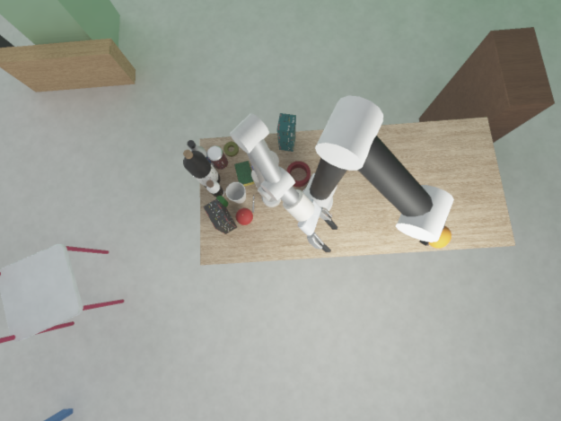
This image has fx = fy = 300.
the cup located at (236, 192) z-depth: 1.34 m
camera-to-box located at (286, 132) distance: 1.19 m
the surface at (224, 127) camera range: 2.38 m
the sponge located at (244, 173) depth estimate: 1.33 m
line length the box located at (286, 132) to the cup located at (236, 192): 0.36 m
